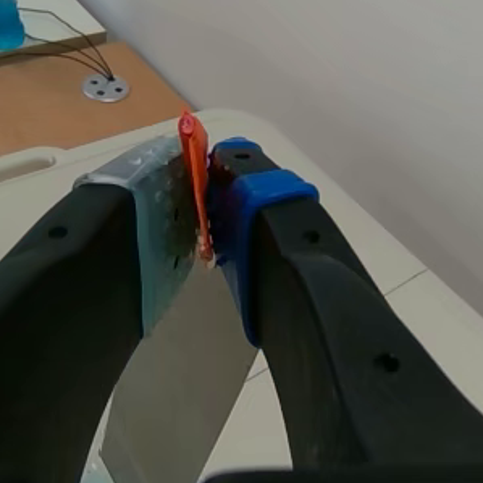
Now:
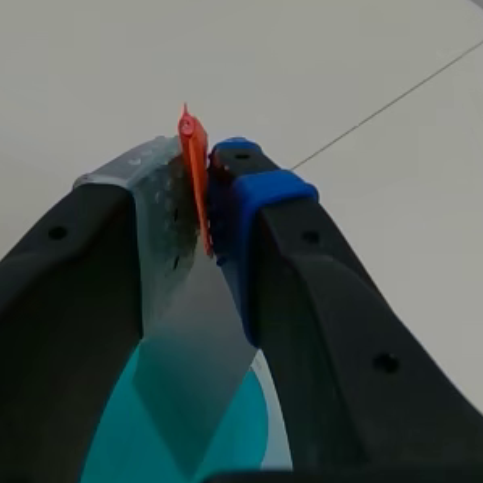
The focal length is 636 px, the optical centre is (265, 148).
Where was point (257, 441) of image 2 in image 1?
out of view
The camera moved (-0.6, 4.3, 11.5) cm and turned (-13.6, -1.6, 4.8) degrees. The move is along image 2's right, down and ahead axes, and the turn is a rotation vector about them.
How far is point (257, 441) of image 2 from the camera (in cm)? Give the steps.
In image 1: out of view, so can't triangulate
Depth by eye ~ 23.6 cm
